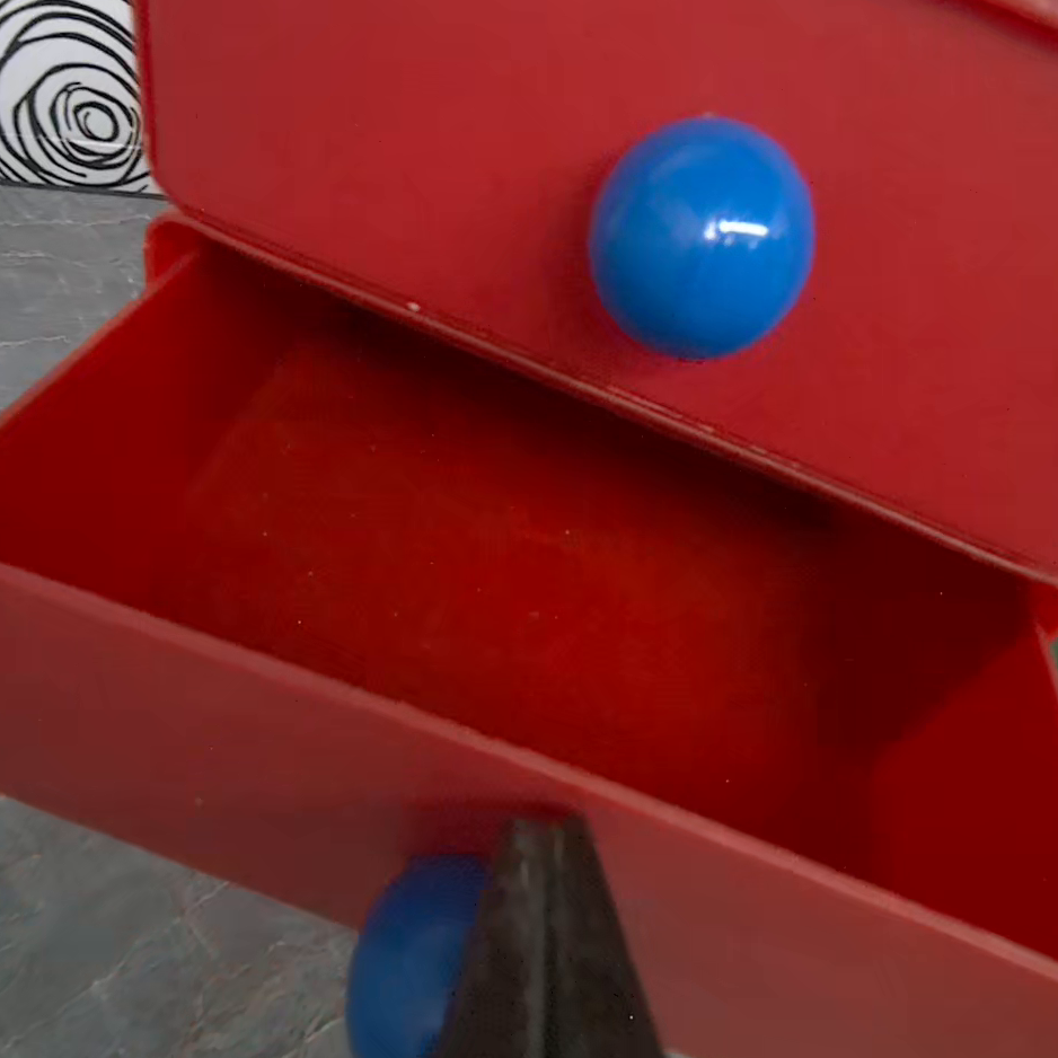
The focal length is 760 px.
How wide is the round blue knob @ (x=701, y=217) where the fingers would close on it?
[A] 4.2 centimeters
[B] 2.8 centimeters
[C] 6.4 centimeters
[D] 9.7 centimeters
B
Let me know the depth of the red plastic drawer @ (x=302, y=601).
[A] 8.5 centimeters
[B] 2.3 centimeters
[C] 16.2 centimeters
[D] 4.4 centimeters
C
